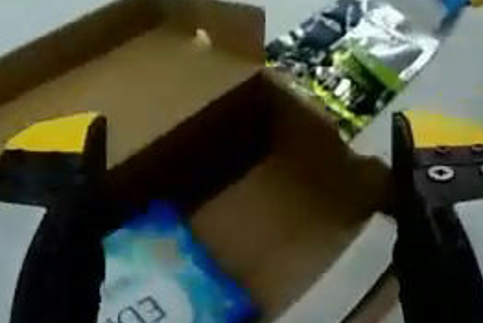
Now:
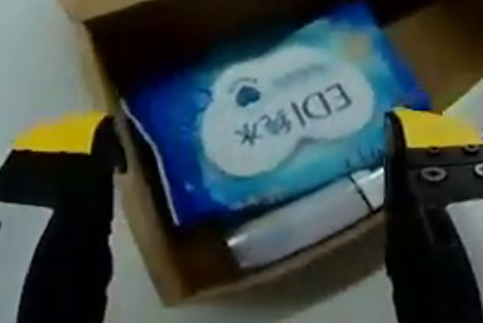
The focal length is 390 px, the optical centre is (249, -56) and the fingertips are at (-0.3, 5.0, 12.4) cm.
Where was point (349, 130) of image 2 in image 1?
out of view
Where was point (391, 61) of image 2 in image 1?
[205, 263]
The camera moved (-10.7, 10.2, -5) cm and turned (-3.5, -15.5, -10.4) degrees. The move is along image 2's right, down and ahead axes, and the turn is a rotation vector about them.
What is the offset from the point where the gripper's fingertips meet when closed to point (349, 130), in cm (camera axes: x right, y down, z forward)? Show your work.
Same point in image 1: out of view, so can't triangulate
Estimated depth ≈ 21.1 cm
Right of the camera ≈ 6.0 cm
Down from the camera ≈ 11.2 cm
Offset = (right, down, depth) − fingertips = (6.0, 11.2, 21.1) − (-0.3, 5.0, 12.4) = (6.3, 6.2, 8.7) cm
Is that point where the fingertips would close? no
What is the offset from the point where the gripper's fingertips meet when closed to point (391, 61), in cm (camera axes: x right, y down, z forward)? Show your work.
Same point in image 1: (205, 263)
Lens distortion: too large to triangulate
Estimated depth ≈ 24.6 cm
Right of the camera ≈ 9.7 cm
Down from the camera ≈ 8.0 cm
Offset = (right, down, depth) − fingertips = (9.7, 8.0, 24.6) − (-0.3, 5.0, 12.4) = (10.0, 3.0, 12.2) cm
Is that point where the fingertips would close? no
